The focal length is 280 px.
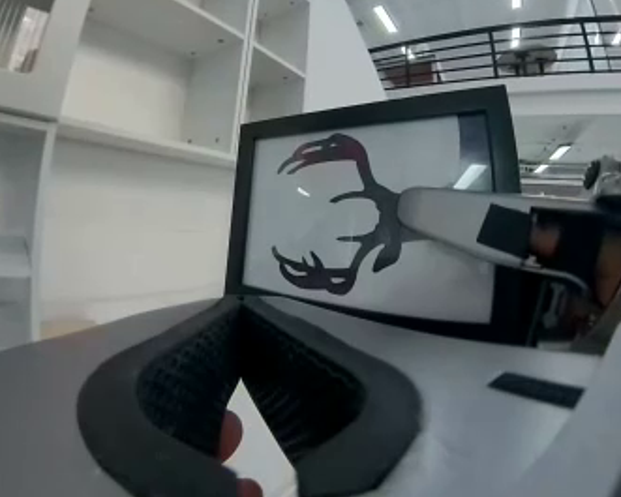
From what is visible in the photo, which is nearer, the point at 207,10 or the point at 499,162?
the point at 499,162

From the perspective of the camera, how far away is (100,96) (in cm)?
49.9

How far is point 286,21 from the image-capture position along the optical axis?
2.671 ft

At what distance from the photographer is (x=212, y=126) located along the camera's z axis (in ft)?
2.11

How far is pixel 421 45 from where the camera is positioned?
351.9cm

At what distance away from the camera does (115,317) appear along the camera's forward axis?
2.295ft

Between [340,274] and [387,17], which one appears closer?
[340,274]

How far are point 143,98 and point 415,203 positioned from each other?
29.79 inches

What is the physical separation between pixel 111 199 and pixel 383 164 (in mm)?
699

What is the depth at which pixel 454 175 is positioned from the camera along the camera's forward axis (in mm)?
166

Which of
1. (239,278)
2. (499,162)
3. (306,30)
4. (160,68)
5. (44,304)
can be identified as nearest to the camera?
(499,162)

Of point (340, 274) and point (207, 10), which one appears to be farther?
point (207, 10)

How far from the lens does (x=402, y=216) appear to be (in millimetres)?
173

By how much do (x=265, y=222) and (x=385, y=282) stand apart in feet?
0.34

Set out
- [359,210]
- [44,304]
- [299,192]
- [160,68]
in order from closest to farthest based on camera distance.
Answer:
[359,210], [299,192], [44,304], [160,68]

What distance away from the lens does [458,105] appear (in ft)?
0.52

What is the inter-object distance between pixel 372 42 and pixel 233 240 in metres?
5.25

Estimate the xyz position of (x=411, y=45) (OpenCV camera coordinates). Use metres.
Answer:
(1.642, -2.772, 3.440)

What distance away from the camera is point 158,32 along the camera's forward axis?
50.2 centimetres

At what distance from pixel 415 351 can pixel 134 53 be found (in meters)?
0.85

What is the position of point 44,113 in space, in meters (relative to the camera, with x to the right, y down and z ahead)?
(-0.391, -0.176, 0.266)

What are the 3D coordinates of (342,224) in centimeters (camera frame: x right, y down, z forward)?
(2.2, -1.6, 20.2)

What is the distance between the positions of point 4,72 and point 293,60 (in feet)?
2.77
